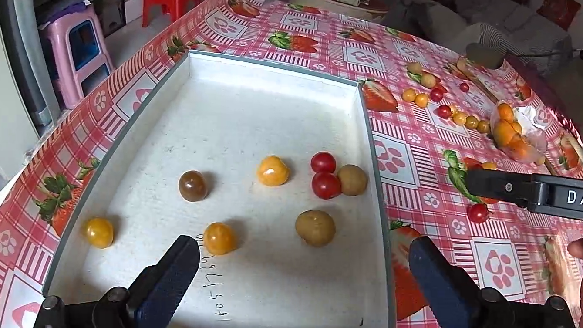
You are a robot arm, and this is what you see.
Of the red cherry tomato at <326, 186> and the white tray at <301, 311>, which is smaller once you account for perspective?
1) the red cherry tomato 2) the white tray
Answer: 1)
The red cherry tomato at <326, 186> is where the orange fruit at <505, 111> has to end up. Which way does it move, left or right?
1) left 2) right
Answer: 1)
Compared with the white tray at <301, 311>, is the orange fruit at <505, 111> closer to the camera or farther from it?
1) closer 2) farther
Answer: 2)
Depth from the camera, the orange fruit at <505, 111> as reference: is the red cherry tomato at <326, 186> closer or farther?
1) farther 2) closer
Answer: 2)
